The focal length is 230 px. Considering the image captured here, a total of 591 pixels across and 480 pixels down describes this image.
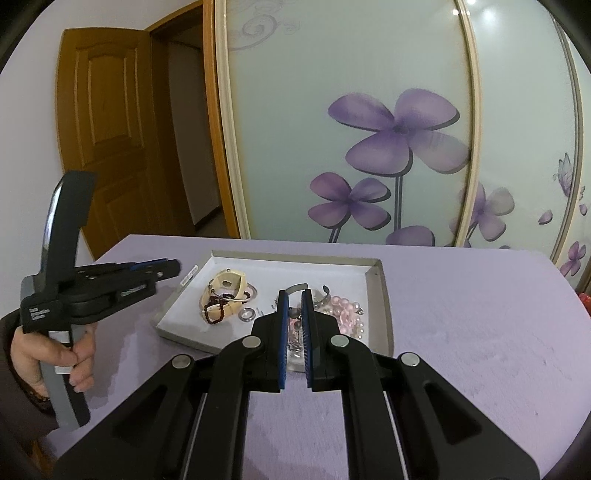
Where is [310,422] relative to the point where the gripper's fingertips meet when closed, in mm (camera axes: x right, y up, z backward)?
(13, -134, -31)

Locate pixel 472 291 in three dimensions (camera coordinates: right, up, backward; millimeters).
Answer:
(284, -82, -276)

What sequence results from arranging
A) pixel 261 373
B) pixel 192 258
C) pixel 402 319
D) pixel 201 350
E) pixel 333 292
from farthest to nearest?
pixel 192 258 > pixel 333 292 > pixel 402 319 > pixel 201 350 > pixel 261 373

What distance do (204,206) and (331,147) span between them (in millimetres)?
2023

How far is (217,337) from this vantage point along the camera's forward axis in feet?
0.840

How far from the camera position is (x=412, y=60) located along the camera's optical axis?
17.65 inches

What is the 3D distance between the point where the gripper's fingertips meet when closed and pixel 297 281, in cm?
21.7

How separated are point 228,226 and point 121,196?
932 millimetres

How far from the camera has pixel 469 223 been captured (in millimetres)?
642

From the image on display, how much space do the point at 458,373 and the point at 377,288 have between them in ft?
0.558

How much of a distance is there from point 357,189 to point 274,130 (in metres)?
0.323

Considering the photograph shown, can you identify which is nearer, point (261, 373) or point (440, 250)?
point (261, 373)

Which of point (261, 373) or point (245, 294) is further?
point (245, 294)

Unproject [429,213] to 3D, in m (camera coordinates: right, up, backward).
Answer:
(0.460, 0.089, -0.682)

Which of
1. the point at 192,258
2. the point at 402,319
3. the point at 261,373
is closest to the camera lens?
the point at 261,373

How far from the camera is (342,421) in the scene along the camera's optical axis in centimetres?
15.8

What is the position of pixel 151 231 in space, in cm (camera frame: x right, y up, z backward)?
(-104.9, 5.8, -142.5)

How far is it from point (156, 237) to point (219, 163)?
0.341 meters

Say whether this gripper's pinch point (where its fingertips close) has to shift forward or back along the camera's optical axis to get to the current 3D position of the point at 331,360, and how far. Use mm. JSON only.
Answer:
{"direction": "back", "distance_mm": 61}

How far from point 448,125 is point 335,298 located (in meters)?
0.648

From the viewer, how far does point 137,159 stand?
1.221 m

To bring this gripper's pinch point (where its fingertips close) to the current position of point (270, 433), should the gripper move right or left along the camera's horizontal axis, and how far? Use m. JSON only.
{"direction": "left", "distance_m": 0.023}

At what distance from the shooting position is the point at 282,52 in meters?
0.519

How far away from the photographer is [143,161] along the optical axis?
128.5cm

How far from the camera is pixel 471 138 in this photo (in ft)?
1.689

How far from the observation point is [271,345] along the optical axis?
0.075m

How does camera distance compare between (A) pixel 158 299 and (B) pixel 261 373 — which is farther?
(A) pixel 158 299
